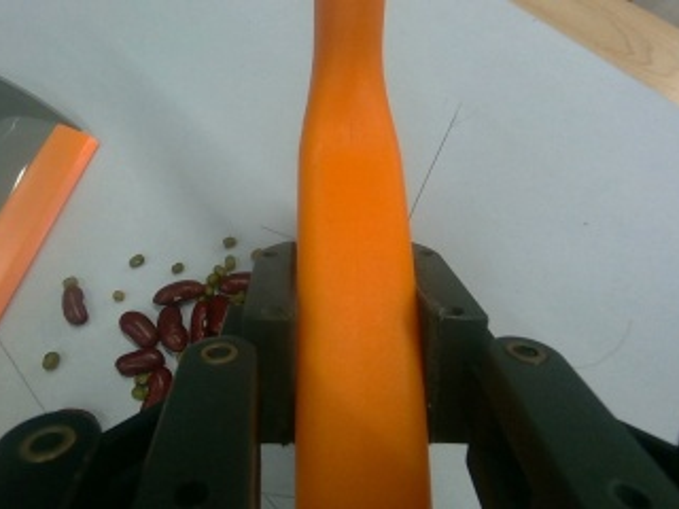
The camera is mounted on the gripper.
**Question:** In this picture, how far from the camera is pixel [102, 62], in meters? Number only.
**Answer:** 0.21

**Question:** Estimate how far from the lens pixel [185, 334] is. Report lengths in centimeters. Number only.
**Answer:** 15

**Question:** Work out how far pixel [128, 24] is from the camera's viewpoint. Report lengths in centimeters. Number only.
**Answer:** 22

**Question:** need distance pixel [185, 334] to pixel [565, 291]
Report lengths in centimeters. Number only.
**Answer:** 14

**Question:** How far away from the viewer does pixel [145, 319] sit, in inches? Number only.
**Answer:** 6

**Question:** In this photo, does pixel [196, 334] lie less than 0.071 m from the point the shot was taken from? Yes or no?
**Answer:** no

